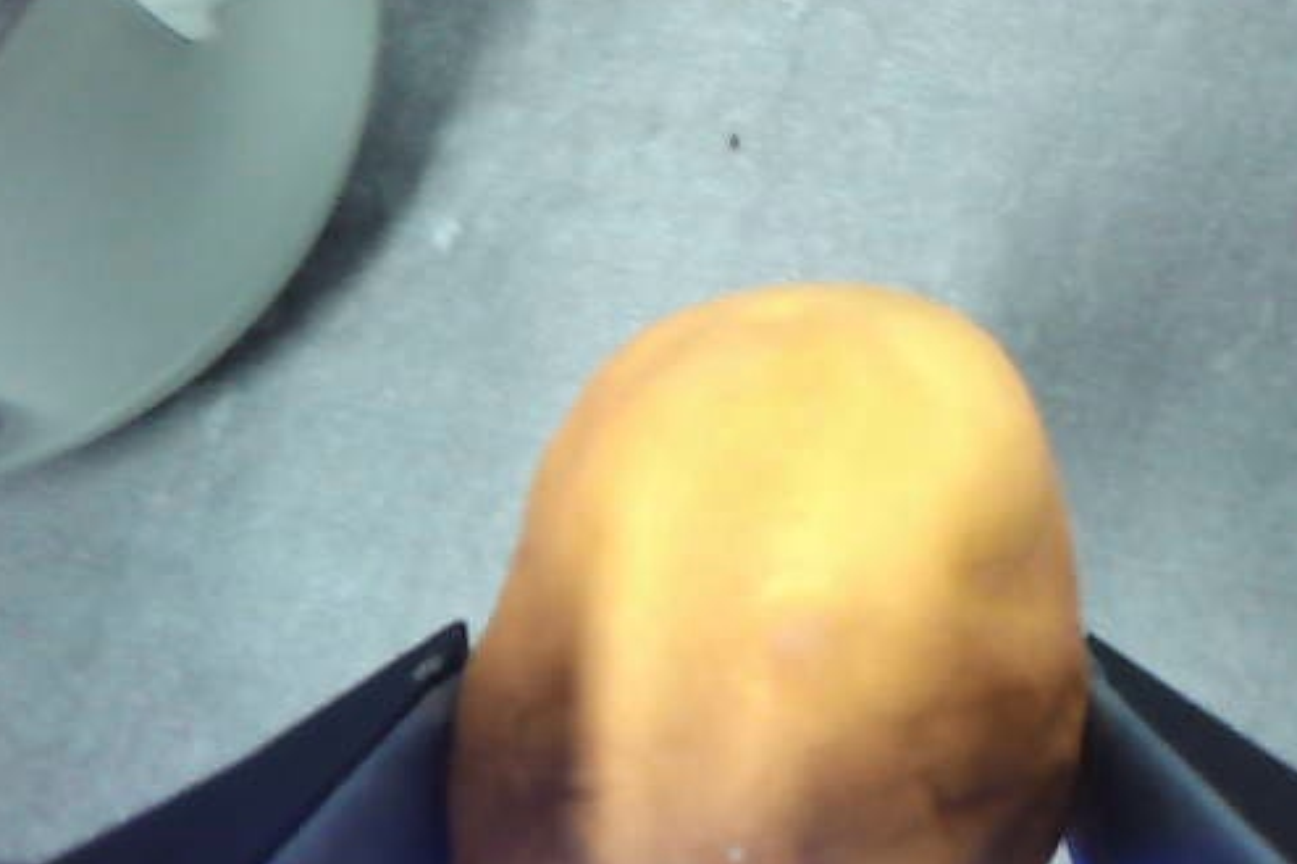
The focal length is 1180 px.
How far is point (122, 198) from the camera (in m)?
0.254
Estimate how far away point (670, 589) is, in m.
0.095
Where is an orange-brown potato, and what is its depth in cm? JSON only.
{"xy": [773, 639], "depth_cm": 9.2}
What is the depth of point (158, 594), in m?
0.327
